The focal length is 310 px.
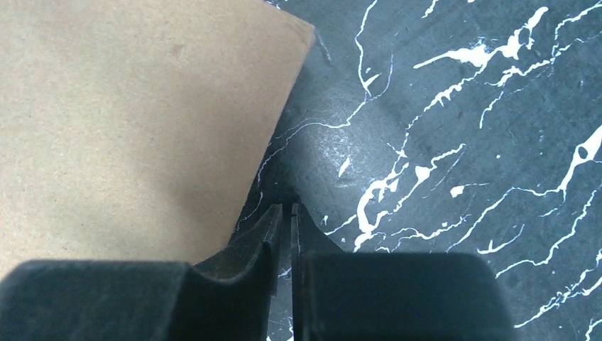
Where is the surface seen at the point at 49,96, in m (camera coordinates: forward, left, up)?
(0.134, 0.111, 0.034)

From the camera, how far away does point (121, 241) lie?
14.9 cm

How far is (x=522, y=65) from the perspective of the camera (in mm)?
143

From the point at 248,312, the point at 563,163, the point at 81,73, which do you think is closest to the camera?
the point at 248,312

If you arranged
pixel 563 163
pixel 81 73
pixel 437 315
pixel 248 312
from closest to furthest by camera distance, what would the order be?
pixel 437 315 < pixel 248 312 < pixel 81 73 < pixel 563 163

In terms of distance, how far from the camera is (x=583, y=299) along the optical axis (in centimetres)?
17.2

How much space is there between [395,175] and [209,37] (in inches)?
4.20

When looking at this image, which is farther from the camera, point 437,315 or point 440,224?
point 440,224

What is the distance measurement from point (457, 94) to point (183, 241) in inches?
5.89

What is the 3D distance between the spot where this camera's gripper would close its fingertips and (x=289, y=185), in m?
0.012

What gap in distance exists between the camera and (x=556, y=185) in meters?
0.157

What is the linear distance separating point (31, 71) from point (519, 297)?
0.180 metres

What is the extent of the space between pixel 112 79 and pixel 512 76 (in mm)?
183

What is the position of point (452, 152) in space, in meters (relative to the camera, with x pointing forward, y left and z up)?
(0.151, -0.074, 0.010)

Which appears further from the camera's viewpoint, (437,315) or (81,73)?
(81,73)

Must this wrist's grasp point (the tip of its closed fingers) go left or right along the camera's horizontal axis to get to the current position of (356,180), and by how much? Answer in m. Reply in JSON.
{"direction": "right", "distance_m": 0.035}

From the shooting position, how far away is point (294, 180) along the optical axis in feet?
0.494

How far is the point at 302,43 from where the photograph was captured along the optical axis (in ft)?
0.445

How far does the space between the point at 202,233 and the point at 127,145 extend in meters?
0.053

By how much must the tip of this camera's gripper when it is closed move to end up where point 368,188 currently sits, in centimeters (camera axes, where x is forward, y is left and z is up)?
(0.4, -4.1, 1.0)

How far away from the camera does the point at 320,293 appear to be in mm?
41

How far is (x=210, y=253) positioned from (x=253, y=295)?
3.28 inches

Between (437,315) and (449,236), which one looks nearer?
(437,315)

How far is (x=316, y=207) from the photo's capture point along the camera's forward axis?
154 millimetres

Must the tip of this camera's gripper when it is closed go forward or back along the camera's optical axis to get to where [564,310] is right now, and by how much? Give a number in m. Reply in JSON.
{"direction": "forward", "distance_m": 0.023}

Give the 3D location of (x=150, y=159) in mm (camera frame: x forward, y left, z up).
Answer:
(141, 70, 7)

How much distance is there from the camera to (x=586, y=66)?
0.145 metres
